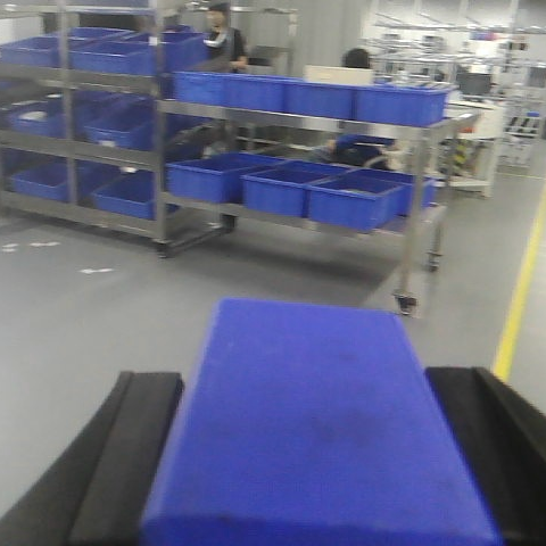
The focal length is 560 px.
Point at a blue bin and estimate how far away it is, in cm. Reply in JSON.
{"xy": [308, 99], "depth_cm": 259.8}
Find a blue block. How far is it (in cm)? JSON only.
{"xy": [311, 437], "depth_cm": 8.6}
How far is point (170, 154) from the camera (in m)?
3.085
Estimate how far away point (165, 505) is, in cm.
7.0
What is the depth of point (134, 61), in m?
3.049
